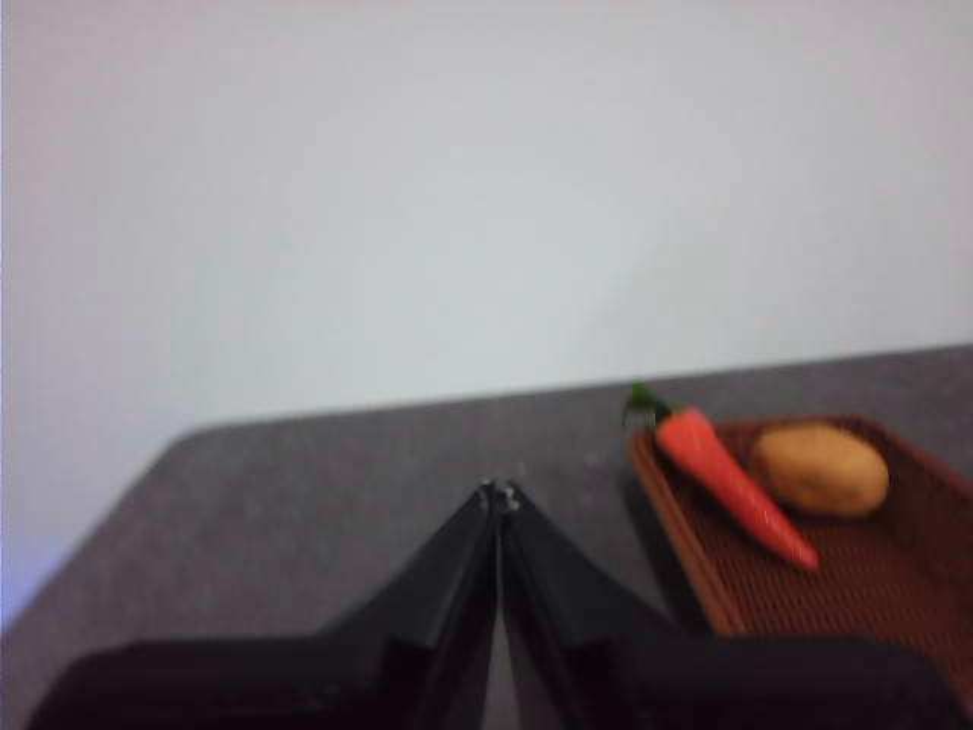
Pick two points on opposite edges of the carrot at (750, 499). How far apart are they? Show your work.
Actual span ~ 17.8 cm
Edges: (635, 384), (817, 566)
Span in pixels = sqrt((817 - 635)**2 + (566 - 384)**2) = 257 px
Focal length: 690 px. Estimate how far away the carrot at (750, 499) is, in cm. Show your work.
Depth = focal length * actual span / span in pixels = 690 * 17.8 / 257 = 47.8 cm
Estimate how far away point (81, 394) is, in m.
0.756
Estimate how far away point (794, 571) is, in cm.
44.4
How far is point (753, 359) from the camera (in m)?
0.836
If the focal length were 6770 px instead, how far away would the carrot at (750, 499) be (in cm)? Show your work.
Depth = focal length * actual span / span in pixels = 6770 * 17.8 / 257 = 468.9 cm
